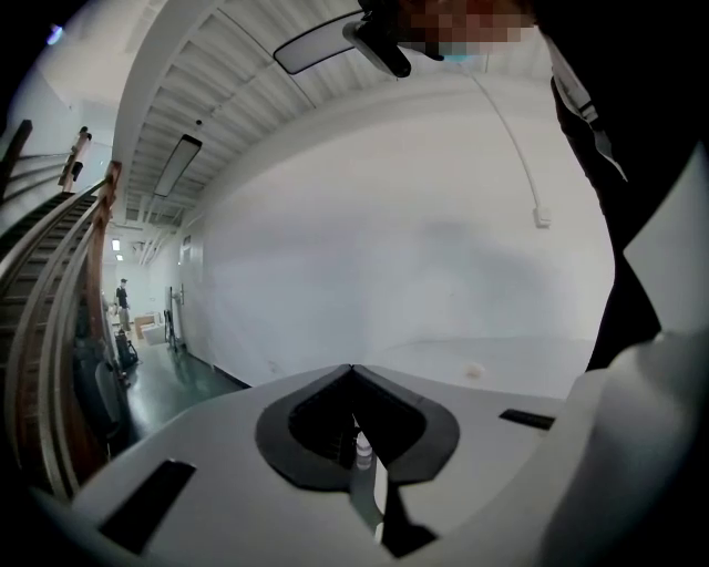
For the spot at pixel 250,152 versus the spot at pixel 418,200, the deeper object is the spot at pixel 250,152.
The distance from the camera to the white wall near 388,244 is 837 mm.
The distance from the camera to the spot at pixel 420,352 is 781 mm.
Looking through the camera, the spot at pixel 257,264 is about 1214 mm away.
From where the picture was taken, the spot at pixel 380,332 is about 864 mm away.
The white wall near 388,244 and the spot at pixel 257,264 sit about 1010 mm from each other.
Measured from the camera, the farther of the spot at pixel 205,306 and the spot at pixel 499,210 is the spot at pixel 205,306.
